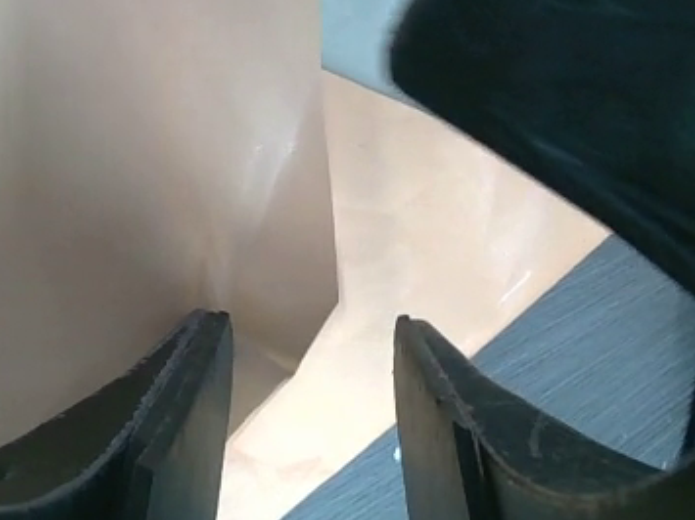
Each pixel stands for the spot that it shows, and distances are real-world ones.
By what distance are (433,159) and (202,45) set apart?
0.066m

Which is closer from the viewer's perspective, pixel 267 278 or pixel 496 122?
pixel 496 122

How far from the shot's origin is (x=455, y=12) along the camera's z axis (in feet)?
0.232

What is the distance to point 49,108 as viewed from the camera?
11.8 cm

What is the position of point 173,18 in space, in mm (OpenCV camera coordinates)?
(-29, -41, 127)

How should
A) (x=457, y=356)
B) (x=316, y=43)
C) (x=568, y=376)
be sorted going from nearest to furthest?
(x=457, y=356) → (x=316, y=43) → (x=568, y=376)

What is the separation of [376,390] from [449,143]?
0.206ft

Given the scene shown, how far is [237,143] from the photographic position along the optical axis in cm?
14.4

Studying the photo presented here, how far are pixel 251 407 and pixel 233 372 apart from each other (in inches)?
0.46

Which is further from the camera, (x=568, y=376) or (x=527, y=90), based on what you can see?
(x=568, y=376)

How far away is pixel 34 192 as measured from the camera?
0.397ft

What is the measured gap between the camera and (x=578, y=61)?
0.069 m

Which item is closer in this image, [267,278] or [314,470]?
[267,278]

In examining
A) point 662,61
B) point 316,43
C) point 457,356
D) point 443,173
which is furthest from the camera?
point 443,173

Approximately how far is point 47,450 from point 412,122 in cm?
11.3

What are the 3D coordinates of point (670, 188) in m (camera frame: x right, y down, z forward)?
(0.030, -0.007, 0.072)

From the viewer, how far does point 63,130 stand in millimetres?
121

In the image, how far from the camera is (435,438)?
0.101 meters

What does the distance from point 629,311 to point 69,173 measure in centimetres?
20.9

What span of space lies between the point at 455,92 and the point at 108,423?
0.055m

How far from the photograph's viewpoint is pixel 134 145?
0.130 meters

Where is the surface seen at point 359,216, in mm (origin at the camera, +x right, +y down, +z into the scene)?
(2, -10, 170)

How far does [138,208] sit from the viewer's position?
0.440 ft
